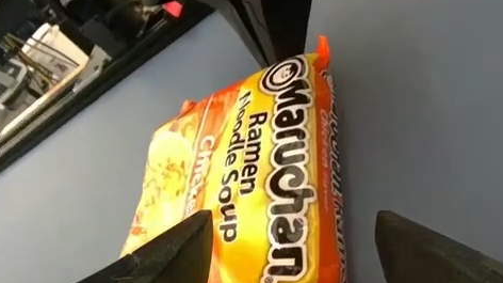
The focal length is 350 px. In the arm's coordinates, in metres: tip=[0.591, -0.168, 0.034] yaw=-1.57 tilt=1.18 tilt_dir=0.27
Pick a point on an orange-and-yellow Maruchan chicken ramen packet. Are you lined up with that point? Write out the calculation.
Orange-and-yellow Maruchan chicken ramen packet: pixel (266, 182)
Where the gripper would land if lowered straight down: (301, 229)
Error right in the image: about -0.009 m
Error up in the image: about 0.020 m
Image right, in the arm's axes = (cos(yaw), sin(yaw)) = (cos(-1.57), sin(-1.57)) = (0.001, -1.000)
Image up, in the arm's axes = (-sin(yaw), cos(yaw)) = (1.000, 0.001)
Move = error right * image right + error up * image up = -0.009 * (0.001, -1.000) + 0.020 * (1.000, 0.001) = (0.020, 0.009) m
Goal = tip + move = (0.591, -0.168) + (0.020, 0.009) = (0.611, -0.159) m
Length of the move = sqrt(0.020^2 + 0.009^2) = 0.022 m
Lined up (within 0.02 m)? 0.022 >= 0.02, so no
